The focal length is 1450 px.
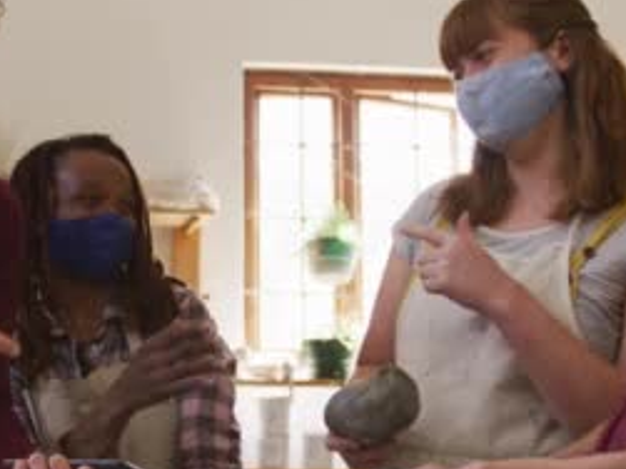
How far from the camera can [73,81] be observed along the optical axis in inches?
210

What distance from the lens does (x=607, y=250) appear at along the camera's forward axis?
181 cm

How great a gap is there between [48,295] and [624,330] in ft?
3.06

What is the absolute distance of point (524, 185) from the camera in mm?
1957

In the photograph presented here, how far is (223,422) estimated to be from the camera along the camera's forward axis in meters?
2.30

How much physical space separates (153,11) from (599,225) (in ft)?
12.6

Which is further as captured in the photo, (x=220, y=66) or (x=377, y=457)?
(x=220, y=66)

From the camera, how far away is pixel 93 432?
2.16 meters

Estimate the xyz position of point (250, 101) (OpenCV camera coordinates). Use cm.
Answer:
(-24, -52, 564)

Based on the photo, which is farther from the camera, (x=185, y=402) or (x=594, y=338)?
(x=185, y=402)

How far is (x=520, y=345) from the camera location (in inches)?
67.4

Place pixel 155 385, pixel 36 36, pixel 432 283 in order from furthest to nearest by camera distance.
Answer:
1. pixel 36 36
2. pixel 155 385
3. pixel 432 283

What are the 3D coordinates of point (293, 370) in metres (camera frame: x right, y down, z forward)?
(-0.07, 0.49, 5.20)

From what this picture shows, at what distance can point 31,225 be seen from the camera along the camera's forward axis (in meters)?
2.29

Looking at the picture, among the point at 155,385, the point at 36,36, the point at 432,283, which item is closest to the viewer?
the point at 432,283

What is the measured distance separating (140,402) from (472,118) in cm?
67

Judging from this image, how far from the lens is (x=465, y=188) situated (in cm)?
202

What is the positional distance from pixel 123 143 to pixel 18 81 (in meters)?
0.45

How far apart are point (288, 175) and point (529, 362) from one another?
13.0 ft

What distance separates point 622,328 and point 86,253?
856 millimetres

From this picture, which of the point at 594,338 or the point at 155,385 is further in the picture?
the point at 155,385

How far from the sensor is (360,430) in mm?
1731

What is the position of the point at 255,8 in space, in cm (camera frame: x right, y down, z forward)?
(-22, -87, 558)
